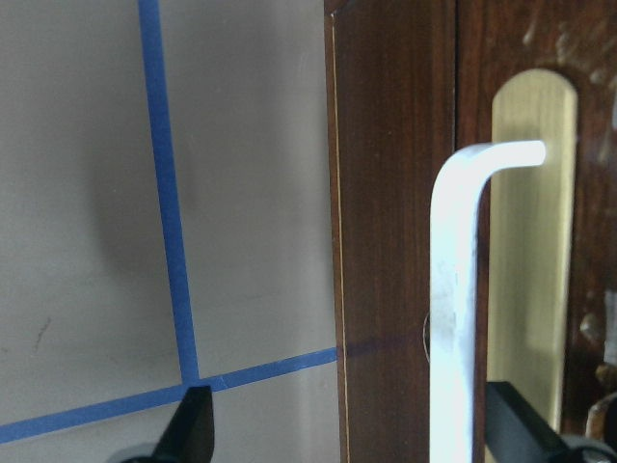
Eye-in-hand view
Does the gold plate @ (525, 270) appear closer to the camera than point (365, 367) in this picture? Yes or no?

yes

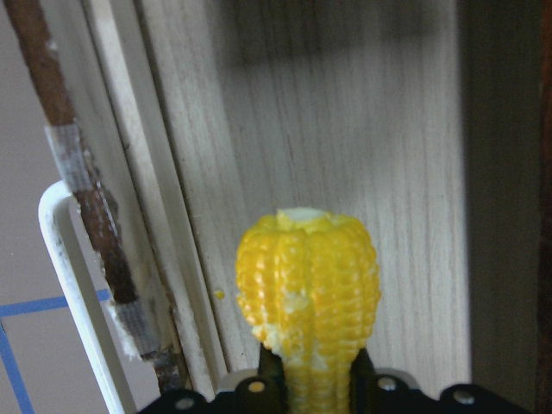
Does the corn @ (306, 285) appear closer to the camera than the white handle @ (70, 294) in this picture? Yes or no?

yes

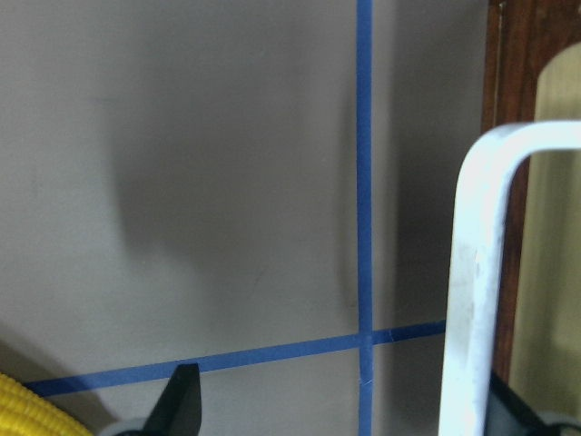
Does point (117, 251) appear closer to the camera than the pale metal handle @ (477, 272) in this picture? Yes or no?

no

